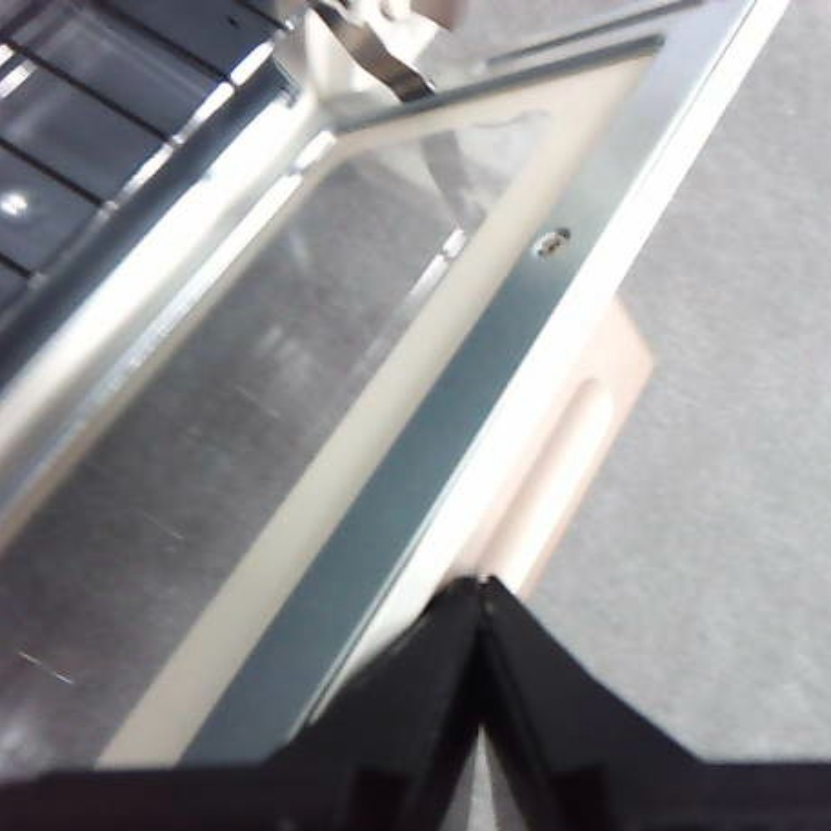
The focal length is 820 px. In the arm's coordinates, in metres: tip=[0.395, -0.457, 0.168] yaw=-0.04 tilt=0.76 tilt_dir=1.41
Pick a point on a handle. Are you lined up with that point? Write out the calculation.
Handle: pixel (562, 462)
Spot straight below the gripper: (427, 715)
Gap right in the image ≈ 0.020 m
Gap up in the image ≈ 0.038 m
Image right, in the arm's axes = (cos(yaw), sin(yaw)) = (cos(-0.04), sin(-0.04)) = (0.999, -0.040)
Image up, in the arm's axes = (-sin(yaw), cos(yaw)) = (0.040, 0.999)
Move = gap right × image right + gap up × image up = 0.020 × (0.999, -0.040) + 0.038 × (0.040, 0.999) = (0.022, 0.037) m
New position = tip + move = (0.395, -0.457) + (0.022, 0.037) = (0.417, -0.420) m
Distance to move = √(0.022² + 0.037²) = 0.043 m
Lined up (within 0.02 m)? 0.043 ≥ 0.02, so no
